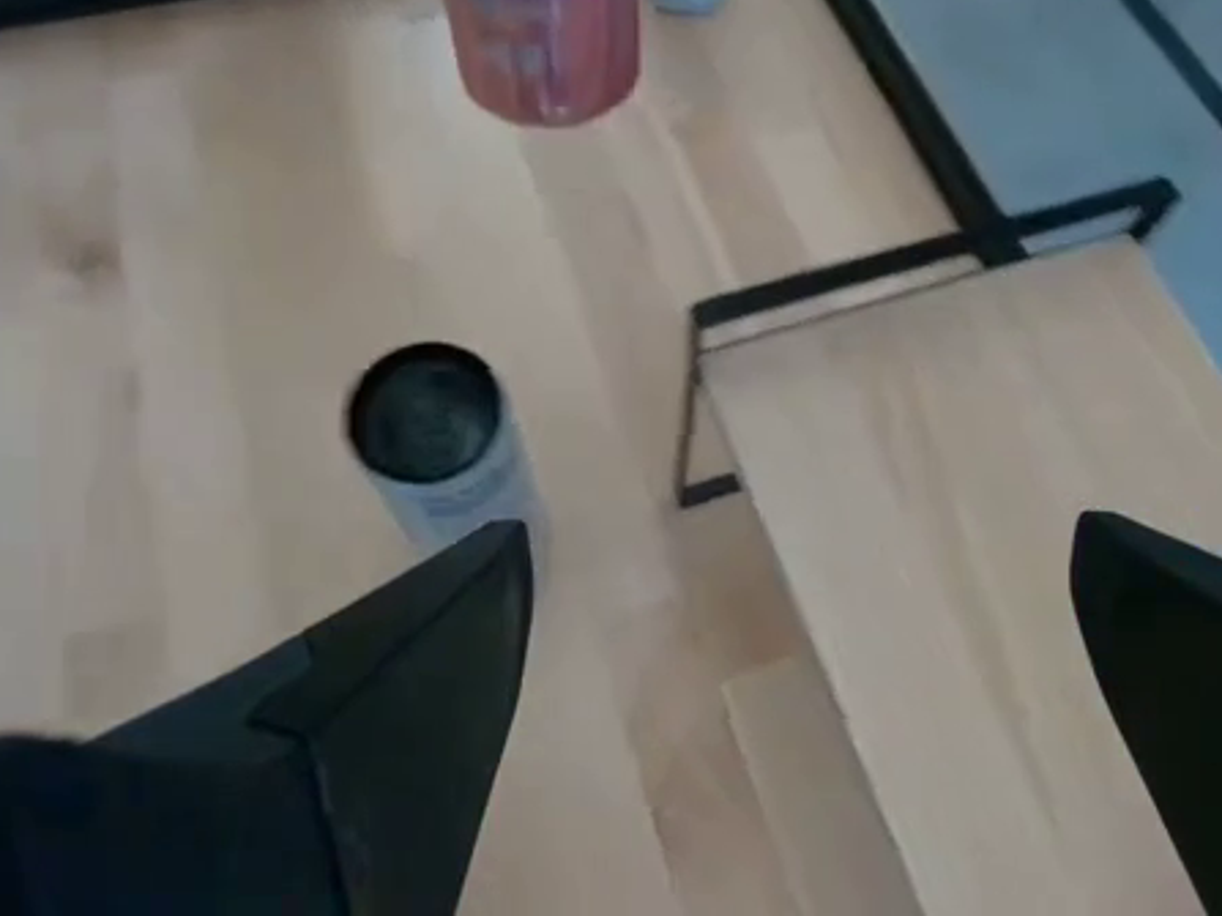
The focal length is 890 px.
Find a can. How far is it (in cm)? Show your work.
Position in the image: (436, 441)
Opposite edges: (372, 483), (517, 435)
Size in the image = sqrt((517 - 372)^2 + (483 - 435)^2) = 153 px
Physical size ≈ 5.0 cm
Depth = focal length * physical size / size in the image = 890 * 5.0 / 153 = 29.1 cm
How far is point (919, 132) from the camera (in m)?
0.57
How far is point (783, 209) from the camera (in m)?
0.55
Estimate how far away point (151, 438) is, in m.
0.45
